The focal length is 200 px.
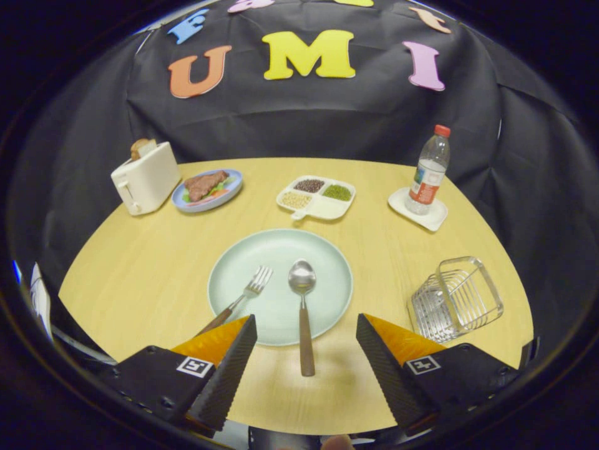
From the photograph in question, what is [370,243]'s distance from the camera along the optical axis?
33.6cm

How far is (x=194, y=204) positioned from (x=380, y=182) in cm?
48.5

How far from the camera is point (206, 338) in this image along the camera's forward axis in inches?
3.70

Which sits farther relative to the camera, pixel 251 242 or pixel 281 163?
pixel 281 163

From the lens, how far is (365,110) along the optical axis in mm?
621

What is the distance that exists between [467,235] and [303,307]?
385 mm

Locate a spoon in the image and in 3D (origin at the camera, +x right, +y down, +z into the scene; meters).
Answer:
[302,300], at (0.003, 0.111, 0.243)

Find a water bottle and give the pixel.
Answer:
(429, 170)

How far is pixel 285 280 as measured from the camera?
0.279 m

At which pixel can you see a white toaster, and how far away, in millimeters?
[146,177], 374 millimeters

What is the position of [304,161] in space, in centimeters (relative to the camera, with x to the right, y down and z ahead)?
(1.6, -24.5, 64.9)

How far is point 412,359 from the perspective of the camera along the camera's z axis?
0.065 m

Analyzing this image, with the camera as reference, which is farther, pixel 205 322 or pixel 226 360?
pixel 205 322

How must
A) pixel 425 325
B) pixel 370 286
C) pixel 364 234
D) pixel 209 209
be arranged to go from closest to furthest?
pixel 425 325
pixel 370 286
pixel 364 234
pixel 209 209

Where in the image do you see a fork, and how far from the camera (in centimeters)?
(258, 282), 27.7 centimeters

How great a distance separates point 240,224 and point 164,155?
359mm

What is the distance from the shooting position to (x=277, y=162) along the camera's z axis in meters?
0.649

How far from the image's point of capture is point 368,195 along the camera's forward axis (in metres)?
0.461

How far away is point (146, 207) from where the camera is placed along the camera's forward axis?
0.413 m

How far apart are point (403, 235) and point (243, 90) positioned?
80.1 centimetres

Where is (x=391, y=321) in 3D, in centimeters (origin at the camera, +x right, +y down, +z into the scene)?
(12.0, 14.7, 21.7)

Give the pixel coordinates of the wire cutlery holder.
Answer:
(456,299)

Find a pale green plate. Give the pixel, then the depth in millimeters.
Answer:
(281, 250), 323 millimeters
